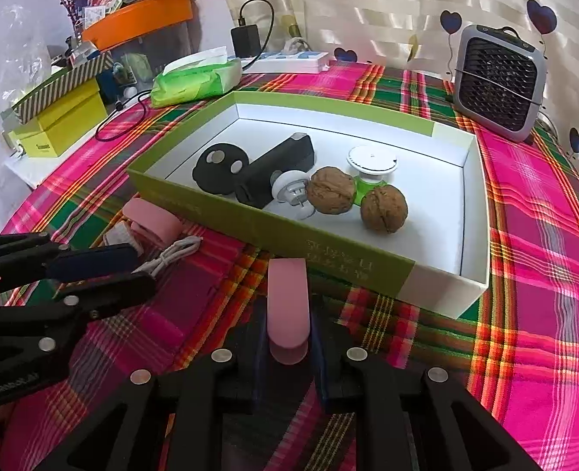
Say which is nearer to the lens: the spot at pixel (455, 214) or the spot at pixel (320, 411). Between the spot at pixel (455, 214) and the spot at pixel (320, 411), the one that comes first in depth is the spot at pixel (320, 411).
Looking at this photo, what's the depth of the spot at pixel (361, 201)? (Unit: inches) The image puts the spot at pixel (361, 201) at a depth of 6 inches.
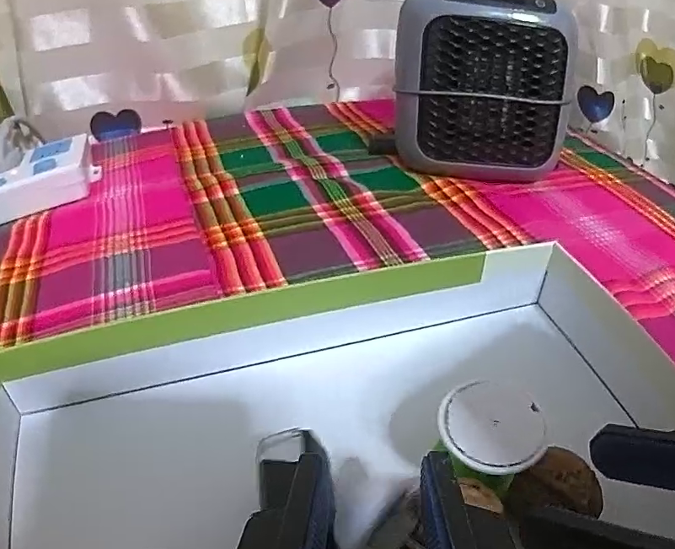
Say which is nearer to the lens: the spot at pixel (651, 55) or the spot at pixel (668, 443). Between the spot at pixel (651, 55) and the spot at pixel (668, 443), the one that comes first in depth is the spot at pixel (668, 443).
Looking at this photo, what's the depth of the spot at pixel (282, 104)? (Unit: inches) The image puts the spot at pixel (282, 104) at a depth of 18 inches.
